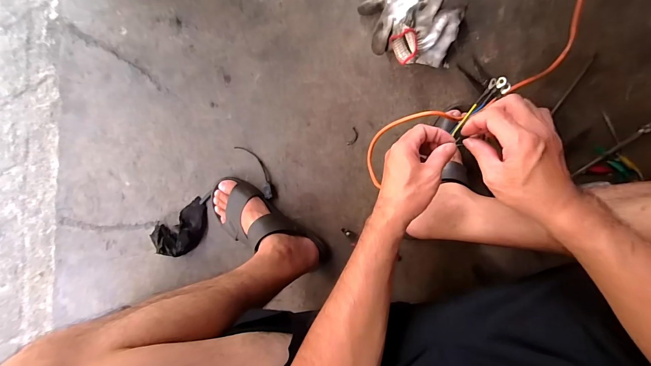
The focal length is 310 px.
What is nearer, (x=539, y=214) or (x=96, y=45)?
(x=539, y=214)

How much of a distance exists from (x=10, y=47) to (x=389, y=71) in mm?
815

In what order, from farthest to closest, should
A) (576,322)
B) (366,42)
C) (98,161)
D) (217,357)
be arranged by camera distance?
(98,161)
(366,42)
(576,322)
(217,357)

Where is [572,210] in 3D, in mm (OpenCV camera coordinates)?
(232, 26, 293)

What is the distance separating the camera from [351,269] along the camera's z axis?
0.349 metres

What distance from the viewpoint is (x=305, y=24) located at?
23.00 inches

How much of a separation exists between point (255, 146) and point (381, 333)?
426mm

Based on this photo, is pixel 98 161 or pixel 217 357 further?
pixel 98 161

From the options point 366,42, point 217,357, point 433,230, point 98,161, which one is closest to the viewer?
point 217,357

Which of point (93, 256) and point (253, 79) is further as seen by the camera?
point (93, 256)

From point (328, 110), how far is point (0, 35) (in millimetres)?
746

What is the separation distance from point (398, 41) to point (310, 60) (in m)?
0.170

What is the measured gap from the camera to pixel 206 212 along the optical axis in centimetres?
64.6

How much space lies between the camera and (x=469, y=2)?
0.556 meters

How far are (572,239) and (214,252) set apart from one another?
595mm

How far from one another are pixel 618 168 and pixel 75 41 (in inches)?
42.62

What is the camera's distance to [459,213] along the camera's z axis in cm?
46.7

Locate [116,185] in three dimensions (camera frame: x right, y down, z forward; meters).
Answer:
(-0.438, 0.005, 0.653)

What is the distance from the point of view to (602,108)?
0.564 m

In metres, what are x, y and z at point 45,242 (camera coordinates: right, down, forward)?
(-0.622, 0.133, 0.692)

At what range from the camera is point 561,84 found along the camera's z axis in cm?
58.1

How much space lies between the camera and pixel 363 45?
58.3 cm

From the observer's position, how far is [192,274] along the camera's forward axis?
0.671m
